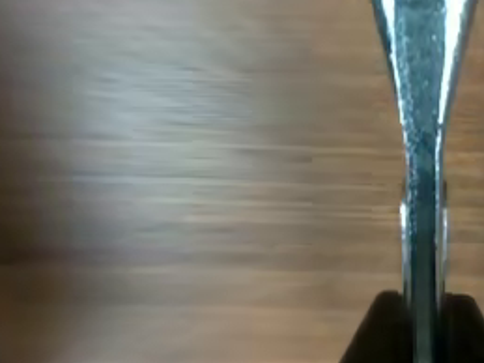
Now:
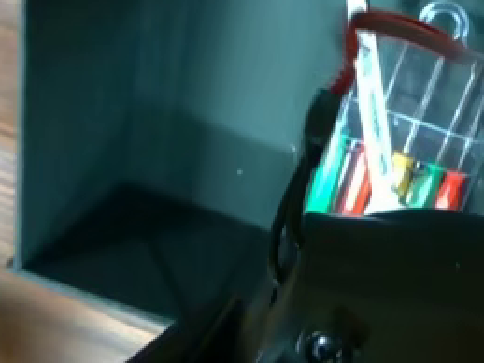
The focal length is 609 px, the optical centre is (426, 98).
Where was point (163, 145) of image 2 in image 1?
out of view
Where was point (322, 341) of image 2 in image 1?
moved
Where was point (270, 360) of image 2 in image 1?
on the gripper
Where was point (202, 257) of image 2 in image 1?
out of view
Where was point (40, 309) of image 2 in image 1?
out of view
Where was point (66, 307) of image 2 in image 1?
out of view
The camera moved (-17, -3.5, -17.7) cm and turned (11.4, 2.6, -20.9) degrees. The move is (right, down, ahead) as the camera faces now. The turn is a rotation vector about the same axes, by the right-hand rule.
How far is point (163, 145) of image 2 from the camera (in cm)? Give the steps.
Same point in image 1: out of view, so can't triangulate
Depth ≈ 30.0 cm
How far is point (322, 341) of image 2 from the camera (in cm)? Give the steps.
Same point in image 1: it moved, so can't triangulate
Depth ≈ 6.6 cm
